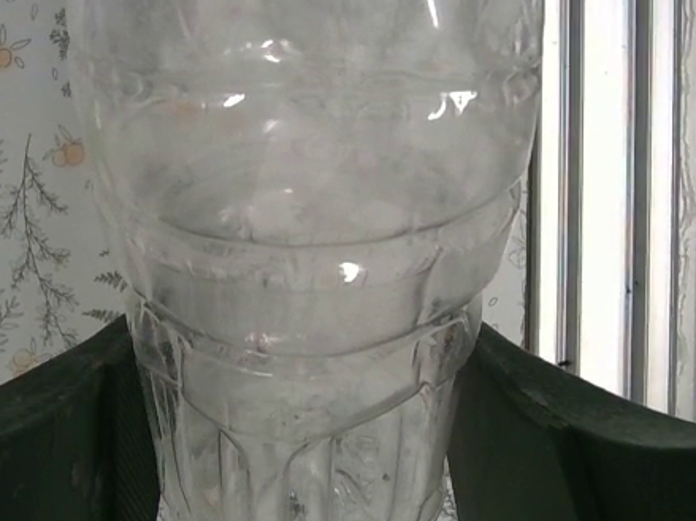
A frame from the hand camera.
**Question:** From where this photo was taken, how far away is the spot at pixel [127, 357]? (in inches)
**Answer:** 4.2

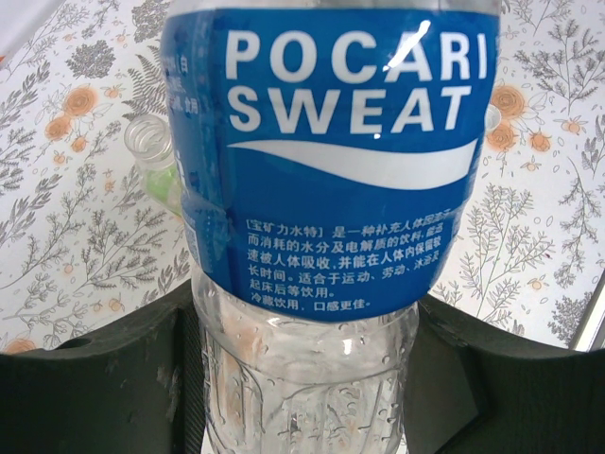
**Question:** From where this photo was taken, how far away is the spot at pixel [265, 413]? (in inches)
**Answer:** 3.6

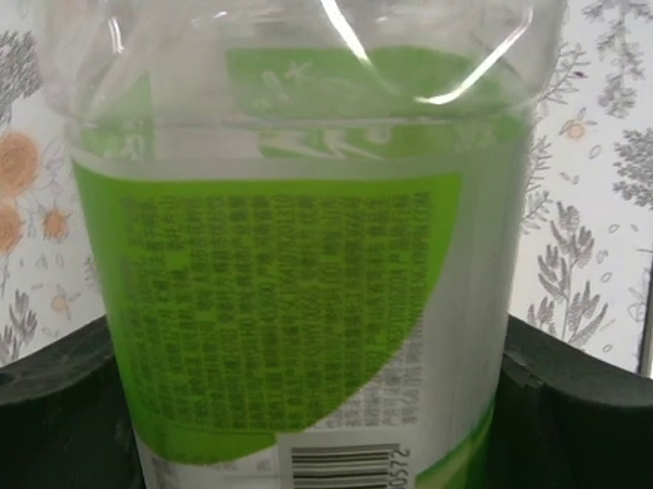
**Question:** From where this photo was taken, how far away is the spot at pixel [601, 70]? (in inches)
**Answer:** 11.9

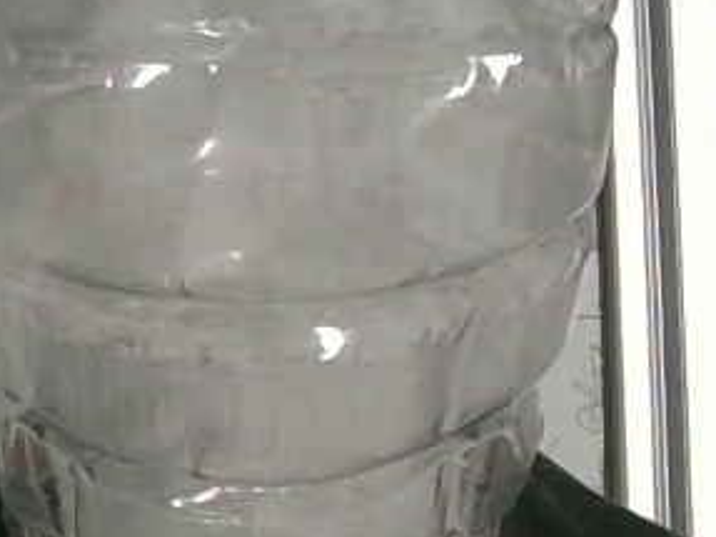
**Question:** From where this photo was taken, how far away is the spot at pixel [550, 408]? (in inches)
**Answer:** 11.8

